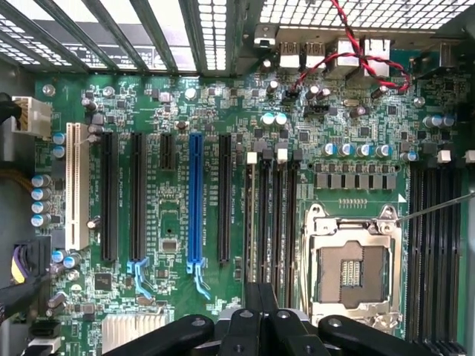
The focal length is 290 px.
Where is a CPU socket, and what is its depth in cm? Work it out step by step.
Pixel: (350, 257)
Opposite edges: (301, 266), (400, 268)
Apparent size = sqrt((400 - 301)**2 + (268 - 266)**2) = 99 px
Physical size ~ 7.7 cm
Depth = focal length * physical size / apparent size = 290 * 7.7 / 99 = 22.6 cm
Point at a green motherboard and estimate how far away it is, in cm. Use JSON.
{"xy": [162, 120], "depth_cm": 21.1}
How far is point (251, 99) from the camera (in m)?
0.214
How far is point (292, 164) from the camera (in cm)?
20.6
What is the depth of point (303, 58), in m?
0.204
